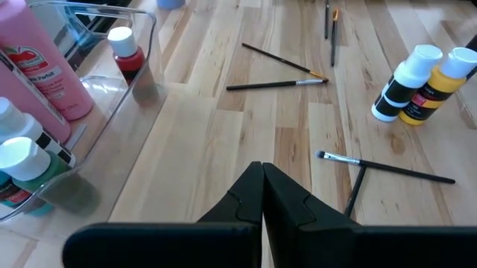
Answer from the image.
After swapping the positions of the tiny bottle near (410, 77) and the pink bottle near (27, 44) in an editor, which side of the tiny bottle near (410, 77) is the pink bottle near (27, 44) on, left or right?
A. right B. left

A. right

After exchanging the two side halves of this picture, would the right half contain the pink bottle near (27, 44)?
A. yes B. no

A. yes

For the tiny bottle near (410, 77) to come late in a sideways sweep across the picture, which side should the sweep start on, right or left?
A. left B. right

A. left

